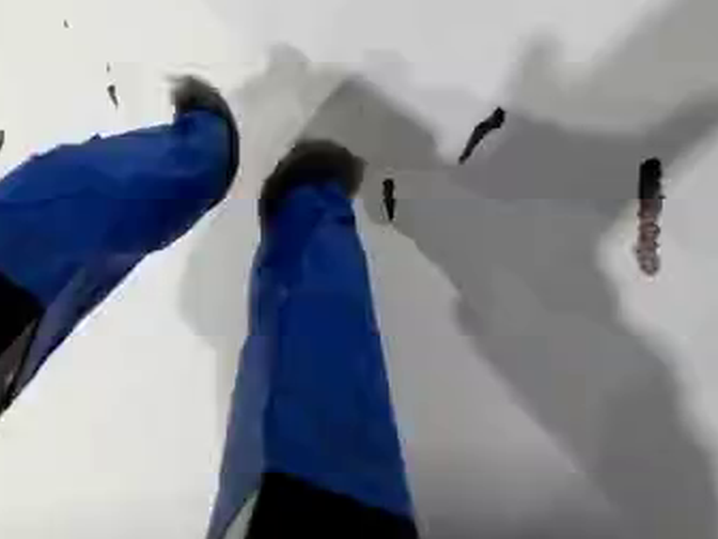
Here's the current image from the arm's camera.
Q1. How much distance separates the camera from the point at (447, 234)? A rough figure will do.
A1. I'd estimate 7 inches.

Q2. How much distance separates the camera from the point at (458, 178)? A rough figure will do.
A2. I'd estimate 7 inches.

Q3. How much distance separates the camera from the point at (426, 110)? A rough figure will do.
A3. I'd estimate 7 inches.

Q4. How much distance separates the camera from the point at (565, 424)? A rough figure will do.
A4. I'd estimate 7 inches.

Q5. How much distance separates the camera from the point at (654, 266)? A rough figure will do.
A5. I'd estimate 7 inches.

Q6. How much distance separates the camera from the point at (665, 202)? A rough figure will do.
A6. I'd estimate 6 inches.

